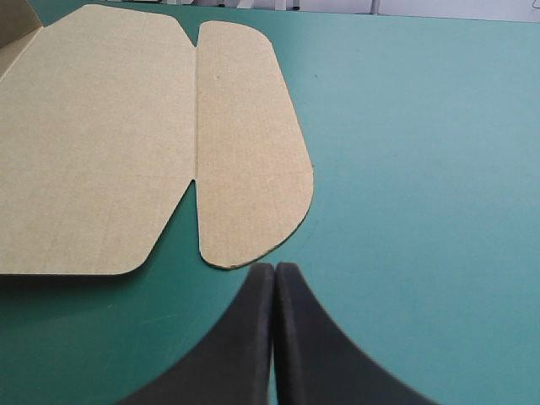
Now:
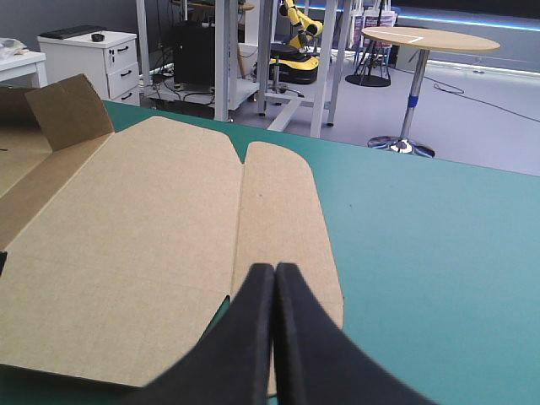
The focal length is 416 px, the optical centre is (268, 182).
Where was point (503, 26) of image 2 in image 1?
out of view
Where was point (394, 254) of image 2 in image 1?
[364, 118]
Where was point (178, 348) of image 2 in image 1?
[144, 234]
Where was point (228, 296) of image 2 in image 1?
[193, 181]
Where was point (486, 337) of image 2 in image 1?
[459, 183]
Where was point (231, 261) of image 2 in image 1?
[192, 146]
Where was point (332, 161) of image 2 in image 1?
[293, 33]
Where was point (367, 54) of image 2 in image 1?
out of view
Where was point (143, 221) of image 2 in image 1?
[89, 116]
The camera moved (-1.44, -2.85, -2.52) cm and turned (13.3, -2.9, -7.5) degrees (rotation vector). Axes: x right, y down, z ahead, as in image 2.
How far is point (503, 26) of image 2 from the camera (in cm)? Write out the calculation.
Match in image 1: out of view, so can't triangulate
Estimated depth ≈ 467.8 cm
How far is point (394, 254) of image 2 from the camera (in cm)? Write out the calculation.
Match in image 1: (364, 118)
Lens distortion: small
Corrected for the turn = (364, 118) rotated by (-13.3, 2.9, 7.5) degrees = (387, 229)
Parallax in y = 229 - 254 = -25 px
Pixels from centre = 229 - 182 = 47 px
Depth = (focal length * move down - pixels from centre * move ahead) / parallax = (416 * (-2.85) - 47 * (-2.52)) / (-25) = (-1185.6 - (-118.44)) / (-25) = -1067.16 / (-25) = 42.7 cm
